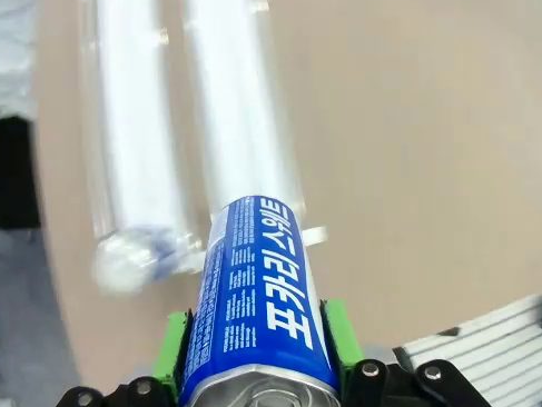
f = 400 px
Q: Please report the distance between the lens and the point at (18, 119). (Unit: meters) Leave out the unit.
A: 0.899
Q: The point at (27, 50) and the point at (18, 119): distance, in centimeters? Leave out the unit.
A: 23.0
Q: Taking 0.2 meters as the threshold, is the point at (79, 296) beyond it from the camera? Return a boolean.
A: True
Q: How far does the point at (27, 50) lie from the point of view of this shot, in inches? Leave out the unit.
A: 29.3
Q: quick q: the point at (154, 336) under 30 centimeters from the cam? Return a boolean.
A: False
